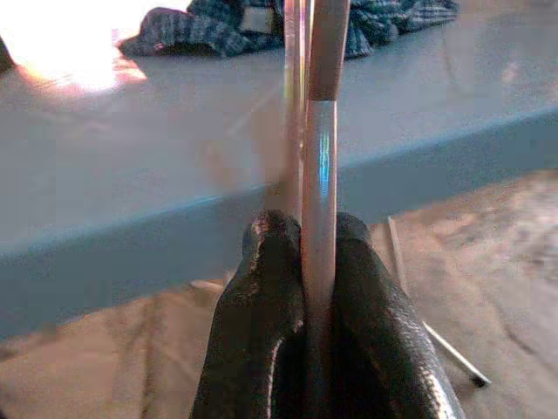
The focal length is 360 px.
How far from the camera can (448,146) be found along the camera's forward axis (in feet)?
0.536

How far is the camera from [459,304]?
3.113 ft

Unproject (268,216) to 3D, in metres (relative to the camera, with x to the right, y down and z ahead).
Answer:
(-0.004, 0.002, 0.089)

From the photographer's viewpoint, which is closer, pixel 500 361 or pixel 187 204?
pixel 187 204

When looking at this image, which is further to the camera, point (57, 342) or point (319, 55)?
point (57, 342)

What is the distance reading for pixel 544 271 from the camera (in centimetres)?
101.6

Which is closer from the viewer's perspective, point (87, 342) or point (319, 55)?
point (319, 55)

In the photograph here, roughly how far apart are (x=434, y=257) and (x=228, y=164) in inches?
42.22

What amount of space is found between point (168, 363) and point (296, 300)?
0.952m

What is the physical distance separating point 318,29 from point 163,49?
36.1 cm

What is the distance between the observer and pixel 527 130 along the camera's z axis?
0.176 metres

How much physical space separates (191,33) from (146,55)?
0.063 metres

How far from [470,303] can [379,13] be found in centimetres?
88.2

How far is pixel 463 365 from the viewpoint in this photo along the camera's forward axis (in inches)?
30.91

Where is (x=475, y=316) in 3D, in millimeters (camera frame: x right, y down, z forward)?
(502, 283, 916)

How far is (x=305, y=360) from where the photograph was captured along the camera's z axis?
0.062 m

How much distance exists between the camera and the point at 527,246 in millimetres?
1106

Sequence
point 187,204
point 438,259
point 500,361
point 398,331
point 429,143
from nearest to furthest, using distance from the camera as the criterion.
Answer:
point 398,331
point 187,204
point 429,143
point 500,361
point 438,259

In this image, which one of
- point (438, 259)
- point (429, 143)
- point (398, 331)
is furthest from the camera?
point (438, 259)

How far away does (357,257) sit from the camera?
0.068m

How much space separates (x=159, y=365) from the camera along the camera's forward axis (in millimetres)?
883

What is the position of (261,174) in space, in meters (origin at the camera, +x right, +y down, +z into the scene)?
(-0.010, -0.015, 0.153)

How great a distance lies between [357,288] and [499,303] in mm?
1075
